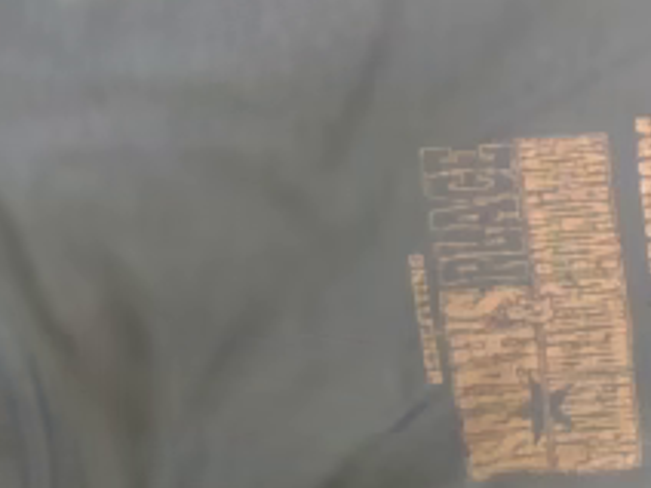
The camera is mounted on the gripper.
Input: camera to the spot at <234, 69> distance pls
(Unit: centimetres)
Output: 26.4 cm.
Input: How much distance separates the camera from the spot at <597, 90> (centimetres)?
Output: 25.2 cm.
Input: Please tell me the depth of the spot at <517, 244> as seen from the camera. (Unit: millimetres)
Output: 254 mm.
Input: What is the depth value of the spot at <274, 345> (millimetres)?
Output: 261 mm.
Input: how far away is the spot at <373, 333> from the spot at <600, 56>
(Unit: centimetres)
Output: 9.3 cm.
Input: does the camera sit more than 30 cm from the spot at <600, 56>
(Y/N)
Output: N.
